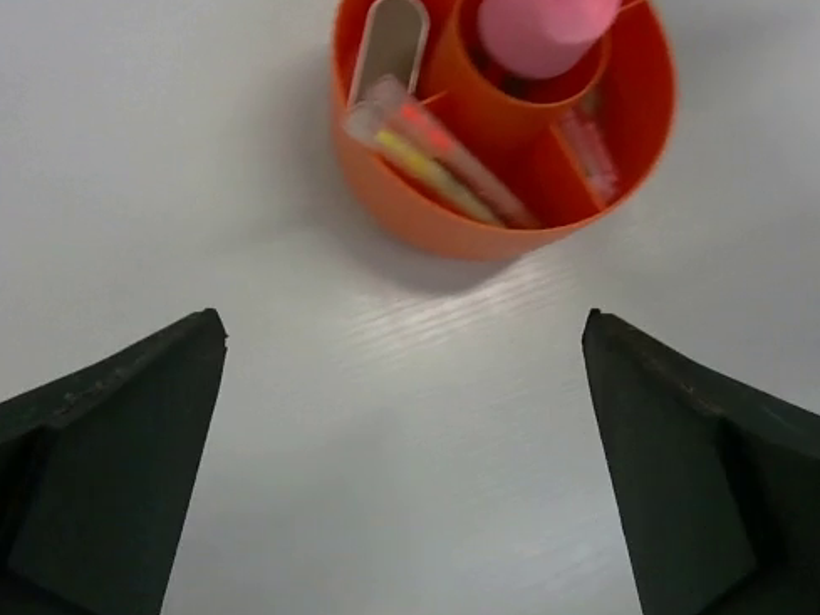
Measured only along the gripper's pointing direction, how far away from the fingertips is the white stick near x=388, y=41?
18 centimeters.
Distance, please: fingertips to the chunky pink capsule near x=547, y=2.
13 centimeters.
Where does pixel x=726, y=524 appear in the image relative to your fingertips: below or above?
Below.
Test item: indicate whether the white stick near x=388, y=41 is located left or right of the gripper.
Left.
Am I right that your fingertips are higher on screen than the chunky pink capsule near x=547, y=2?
No.
